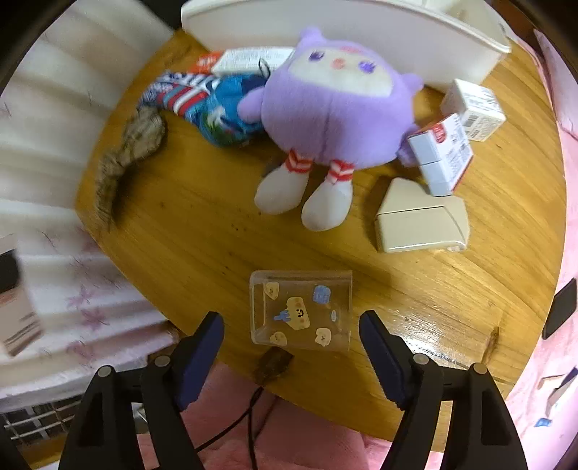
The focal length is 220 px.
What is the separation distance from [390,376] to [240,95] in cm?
18.2

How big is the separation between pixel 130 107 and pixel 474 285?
45.5 cm

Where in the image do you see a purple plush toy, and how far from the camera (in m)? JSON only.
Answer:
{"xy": [332, 119], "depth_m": 0.095}

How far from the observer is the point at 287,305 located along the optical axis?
5.73 inches

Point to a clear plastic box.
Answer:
(301, 311)

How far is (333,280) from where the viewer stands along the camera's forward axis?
14.2 cm

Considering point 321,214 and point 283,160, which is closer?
point 321,214

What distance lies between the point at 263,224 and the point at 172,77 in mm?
194

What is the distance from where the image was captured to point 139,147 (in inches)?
6.53

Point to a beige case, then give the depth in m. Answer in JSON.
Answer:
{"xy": [421, 221], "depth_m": 0.115}

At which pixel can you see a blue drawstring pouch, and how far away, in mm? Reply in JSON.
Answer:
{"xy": [224, 119], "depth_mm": 126}

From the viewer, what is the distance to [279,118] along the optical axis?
0.10 meters

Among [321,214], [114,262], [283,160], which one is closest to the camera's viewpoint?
[321,214]

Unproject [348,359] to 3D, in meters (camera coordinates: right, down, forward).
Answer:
(0.040, 0.078, 0.142)

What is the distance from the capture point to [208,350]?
8.6 centimetres

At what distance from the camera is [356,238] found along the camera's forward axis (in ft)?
0.47

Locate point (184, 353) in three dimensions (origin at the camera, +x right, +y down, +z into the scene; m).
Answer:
(-0.043, 0.041, 0.073)

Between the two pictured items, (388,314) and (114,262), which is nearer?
(388,314)

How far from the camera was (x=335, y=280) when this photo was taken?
0.14m

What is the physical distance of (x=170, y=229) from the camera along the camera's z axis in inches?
7.05

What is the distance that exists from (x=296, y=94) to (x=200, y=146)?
12.0 centimetres
